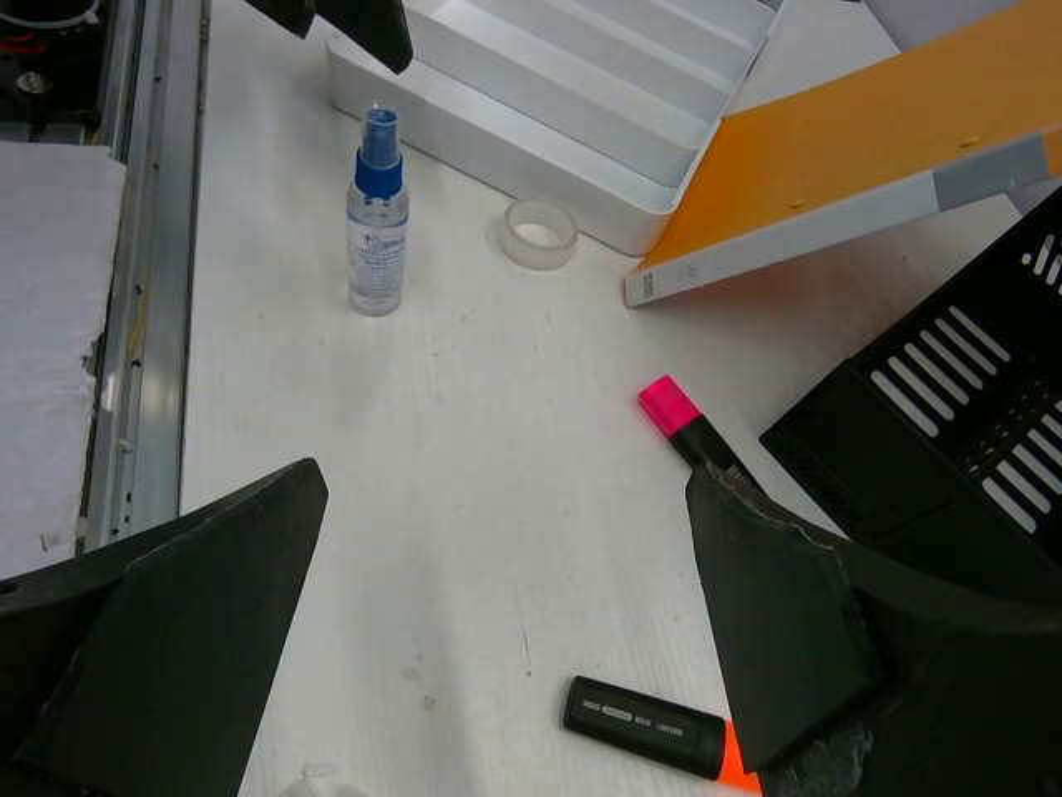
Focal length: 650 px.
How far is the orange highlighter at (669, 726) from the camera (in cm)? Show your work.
Physical size: about 2.6 cm
Opposite edges: (658, 761), (677, 704)
Size in pixels = sqrt((677 - 658)^2 + (761 - 704)^2) = 60 px
Distance from the camera = focal length * physical size / size in pixels = 650 * 2.6 / 60 = 28.2 cm
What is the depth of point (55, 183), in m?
0.388
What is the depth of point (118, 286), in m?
0.377
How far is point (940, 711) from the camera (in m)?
0.060
